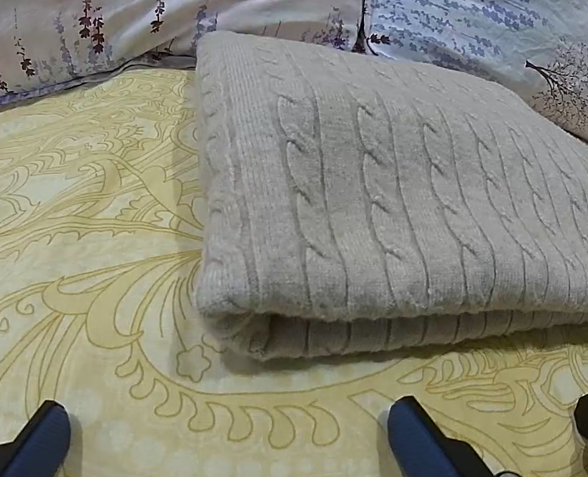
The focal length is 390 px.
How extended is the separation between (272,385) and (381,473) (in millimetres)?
44

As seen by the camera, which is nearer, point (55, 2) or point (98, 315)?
point (98, 315)

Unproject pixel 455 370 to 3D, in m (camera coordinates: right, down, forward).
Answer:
(0.060, 0.044, 0.124)

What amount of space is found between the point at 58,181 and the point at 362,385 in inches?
7.00

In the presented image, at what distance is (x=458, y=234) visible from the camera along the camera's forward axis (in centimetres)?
11.8

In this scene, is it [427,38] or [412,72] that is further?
[427,38]

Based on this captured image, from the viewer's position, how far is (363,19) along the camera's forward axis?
313mm

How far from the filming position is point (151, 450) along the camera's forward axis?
0.292 feet

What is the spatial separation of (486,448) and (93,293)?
151 millimetres

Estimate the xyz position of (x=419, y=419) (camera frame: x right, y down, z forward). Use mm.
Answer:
(36, 47, 91)

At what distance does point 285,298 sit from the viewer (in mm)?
95

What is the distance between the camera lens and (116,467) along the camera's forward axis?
0.083m

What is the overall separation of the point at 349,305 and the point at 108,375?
7.7 cm

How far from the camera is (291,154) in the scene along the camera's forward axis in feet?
0.383

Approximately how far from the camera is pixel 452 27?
280 millimetres

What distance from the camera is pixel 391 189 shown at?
12.5cm

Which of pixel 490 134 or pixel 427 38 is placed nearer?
pixel 490 134

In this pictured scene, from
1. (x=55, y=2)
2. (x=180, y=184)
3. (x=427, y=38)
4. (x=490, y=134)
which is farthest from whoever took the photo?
(x=427, y=38)

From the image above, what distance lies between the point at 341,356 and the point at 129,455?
0.074 meters

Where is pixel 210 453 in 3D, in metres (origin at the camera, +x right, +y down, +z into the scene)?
(-0.022, 0.059, 0.092)

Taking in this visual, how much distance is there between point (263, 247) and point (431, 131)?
88 mm

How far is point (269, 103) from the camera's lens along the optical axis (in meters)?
0.126

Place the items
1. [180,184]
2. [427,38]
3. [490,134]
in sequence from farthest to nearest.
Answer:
[427,38], [180,184], [490,134]
